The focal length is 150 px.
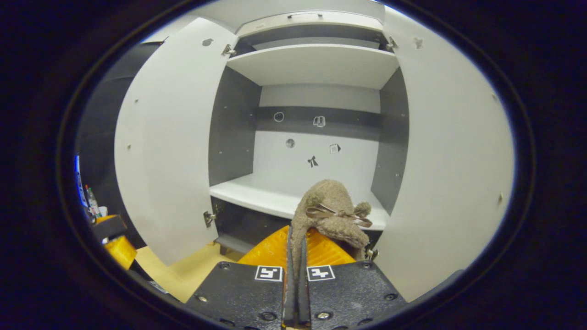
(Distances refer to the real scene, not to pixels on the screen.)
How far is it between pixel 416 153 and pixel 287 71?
469mm

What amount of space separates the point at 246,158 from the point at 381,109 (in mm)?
572

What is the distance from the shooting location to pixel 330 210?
0.130m

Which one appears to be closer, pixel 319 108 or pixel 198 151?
pixel 198 151

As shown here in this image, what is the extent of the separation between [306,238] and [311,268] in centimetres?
5.3

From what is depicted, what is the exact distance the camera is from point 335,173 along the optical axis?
1.776 ft

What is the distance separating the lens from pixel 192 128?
0.936 feet

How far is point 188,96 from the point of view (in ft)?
0.782

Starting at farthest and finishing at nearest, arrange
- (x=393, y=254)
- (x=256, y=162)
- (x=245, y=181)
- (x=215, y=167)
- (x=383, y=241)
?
(x=256, y=162)
(x=245, y=181)
(x=215, y=167)
(x=383, y=241)
(x=393, y=254)

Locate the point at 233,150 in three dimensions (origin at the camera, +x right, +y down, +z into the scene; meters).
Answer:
(-0.216, -0.073, 0.481)

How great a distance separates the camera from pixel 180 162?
268 millimetres

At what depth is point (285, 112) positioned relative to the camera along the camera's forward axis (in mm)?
555

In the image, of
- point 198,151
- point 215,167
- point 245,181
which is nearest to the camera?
point 198,151

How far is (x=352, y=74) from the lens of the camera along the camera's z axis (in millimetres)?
358

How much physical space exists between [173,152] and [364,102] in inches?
24.70

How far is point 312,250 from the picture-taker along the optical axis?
3.83 inches

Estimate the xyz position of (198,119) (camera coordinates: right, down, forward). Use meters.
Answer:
(-0.247, -0.141, 0.297)

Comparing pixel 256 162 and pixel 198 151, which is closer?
pixel 198 151

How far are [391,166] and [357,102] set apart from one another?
12.37 inches

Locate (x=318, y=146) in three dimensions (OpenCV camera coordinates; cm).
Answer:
(9.0, -9.2, 54.4)

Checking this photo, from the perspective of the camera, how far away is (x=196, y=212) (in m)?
0.325

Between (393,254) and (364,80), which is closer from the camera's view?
(393,254)

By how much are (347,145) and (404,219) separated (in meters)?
0.377
